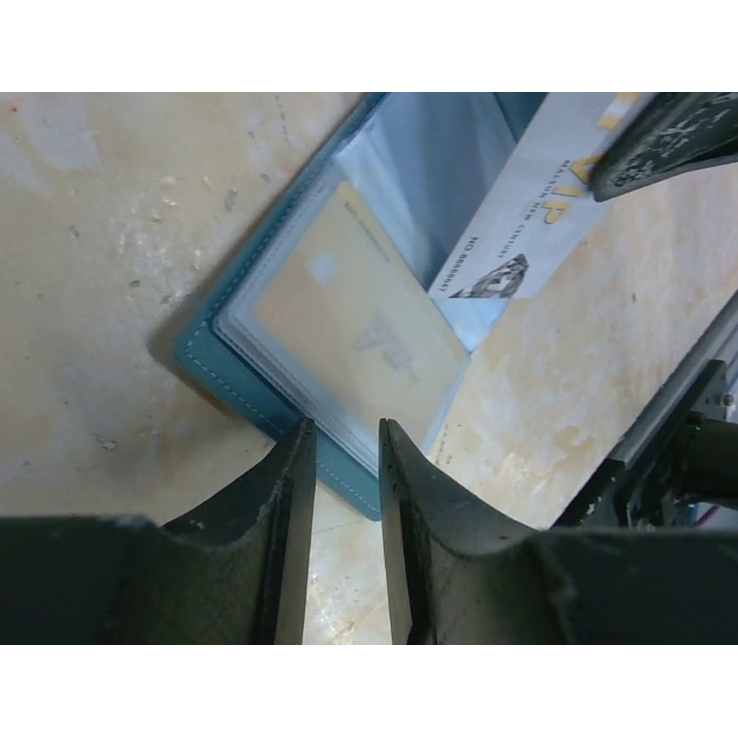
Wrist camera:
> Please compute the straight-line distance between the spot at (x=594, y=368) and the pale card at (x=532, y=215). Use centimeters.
16.0 centimeters
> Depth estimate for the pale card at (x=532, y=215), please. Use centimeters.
17.1 centimeters
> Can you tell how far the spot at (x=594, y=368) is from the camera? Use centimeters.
30.1 centimeters
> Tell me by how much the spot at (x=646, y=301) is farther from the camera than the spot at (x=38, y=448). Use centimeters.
22.7 centimeters
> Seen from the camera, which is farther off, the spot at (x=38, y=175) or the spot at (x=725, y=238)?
The spot at (x=725, y=238)
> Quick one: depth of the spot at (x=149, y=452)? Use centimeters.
13.0 centimeters
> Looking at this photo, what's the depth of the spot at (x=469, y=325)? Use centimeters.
20.1 centimeters
